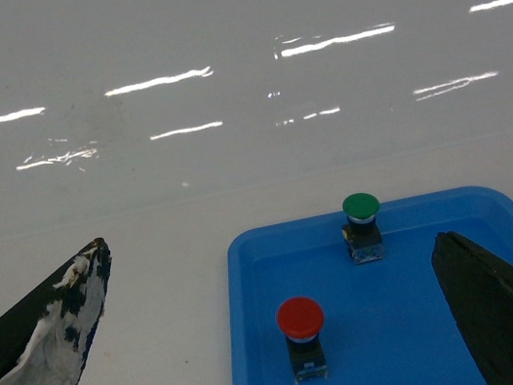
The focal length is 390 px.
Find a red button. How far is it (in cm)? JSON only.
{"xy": [299, 332], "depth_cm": 30.6}
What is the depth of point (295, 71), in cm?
61.2
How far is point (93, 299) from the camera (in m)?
0.09
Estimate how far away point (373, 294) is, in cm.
40.5
